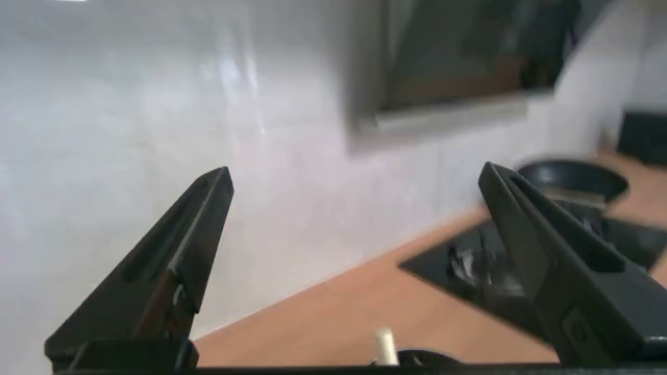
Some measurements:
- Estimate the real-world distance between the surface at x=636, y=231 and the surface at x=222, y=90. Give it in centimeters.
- Around 111.2 cm, point to point.
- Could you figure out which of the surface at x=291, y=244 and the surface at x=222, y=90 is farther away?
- Probably the surface at x=291, y=244.
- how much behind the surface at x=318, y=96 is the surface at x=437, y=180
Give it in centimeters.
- About 30.1 cm further away.
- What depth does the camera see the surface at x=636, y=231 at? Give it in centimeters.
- 91.2 cm, roughly.
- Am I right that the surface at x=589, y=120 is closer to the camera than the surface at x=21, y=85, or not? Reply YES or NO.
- NO.
